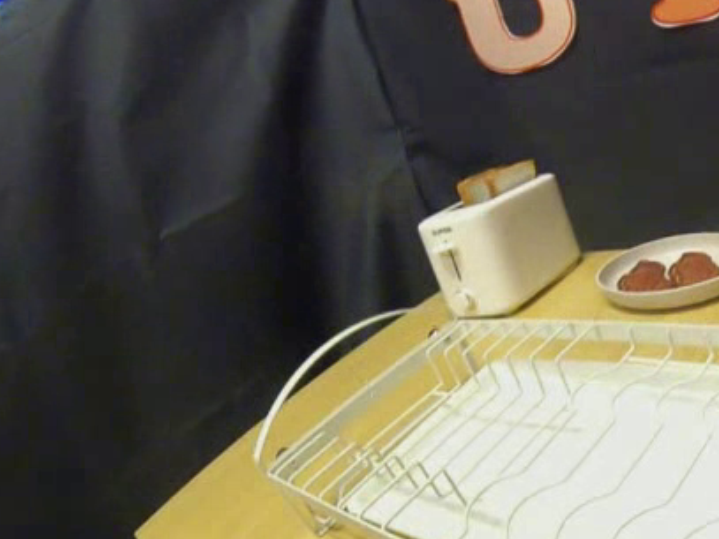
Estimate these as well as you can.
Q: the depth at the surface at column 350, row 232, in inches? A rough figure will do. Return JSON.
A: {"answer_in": 47}
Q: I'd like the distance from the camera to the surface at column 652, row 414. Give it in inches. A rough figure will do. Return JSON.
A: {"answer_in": 14}
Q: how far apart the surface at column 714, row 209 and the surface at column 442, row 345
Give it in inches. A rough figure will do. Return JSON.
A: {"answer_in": 19}
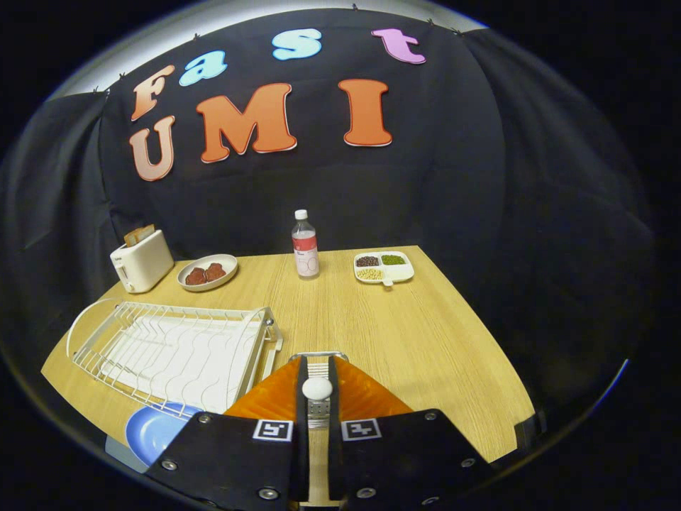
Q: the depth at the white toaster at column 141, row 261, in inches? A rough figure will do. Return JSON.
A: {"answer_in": 19}
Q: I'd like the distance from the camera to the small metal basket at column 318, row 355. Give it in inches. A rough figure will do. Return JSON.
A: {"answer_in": 13}
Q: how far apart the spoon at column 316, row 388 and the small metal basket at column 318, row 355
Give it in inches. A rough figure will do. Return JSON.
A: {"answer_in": 10}
